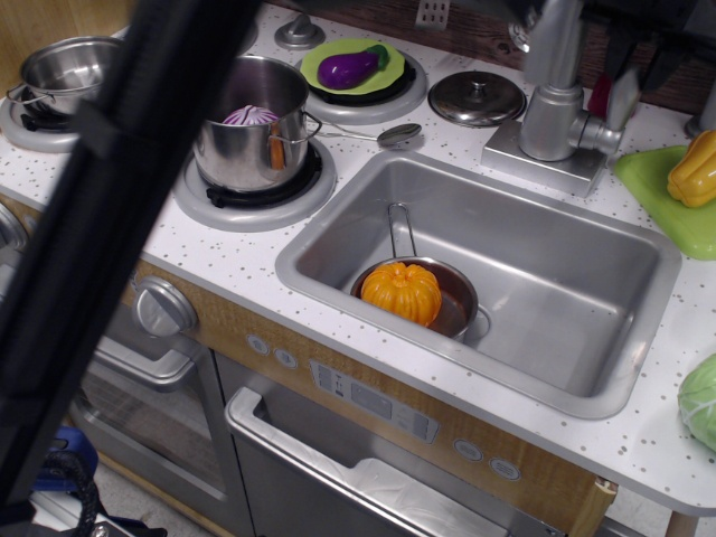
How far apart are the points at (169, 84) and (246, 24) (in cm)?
2.5
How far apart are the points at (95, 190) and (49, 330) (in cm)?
3.8
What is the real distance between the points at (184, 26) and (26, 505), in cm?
14.0
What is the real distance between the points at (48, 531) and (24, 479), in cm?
8.7
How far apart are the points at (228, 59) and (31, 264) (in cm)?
7.2
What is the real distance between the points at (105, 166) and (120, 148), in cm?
0.6
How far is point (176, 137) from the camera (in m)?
0.168
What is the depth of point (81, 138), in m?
0.169
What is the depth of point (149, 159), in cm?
16.6
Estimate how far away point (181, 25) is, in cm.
15.3
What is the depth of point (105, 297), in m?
0.177
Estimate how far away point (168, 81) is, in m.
0.158
